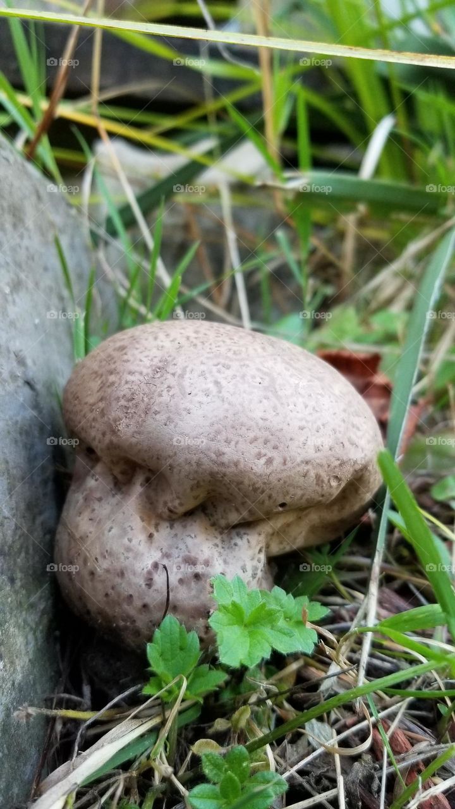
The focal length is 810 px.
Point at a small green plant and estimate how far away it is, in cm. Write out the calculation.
Location: (261, 622)
Edge pixels: (210, 618), (314, 630)
Size in the image = sqrt((314 - 210)^2 + (630 - 618)^2) = 105 px
Real size ≈ 2.5 cm
Depth = focal length * real size / size in the image = 810 * 2.5 / 105 = 19.3 cm
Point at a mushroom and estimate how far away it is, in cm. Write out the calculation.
Location: (201, 468)
Edge pixels: (60, 577), (333, 369)
Size in the image = sqrt((333 - 60)^2 + (577 - 369)^2) = 343 px
Real size ≈ 9.2 cm
Depth = focal length * real size / size in the image = 810 * 9.2 / 343 = 21.7 cm
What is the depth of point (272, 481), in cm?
21.0
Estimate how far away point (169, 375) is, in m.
0.212
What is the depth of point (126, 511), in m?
0.221
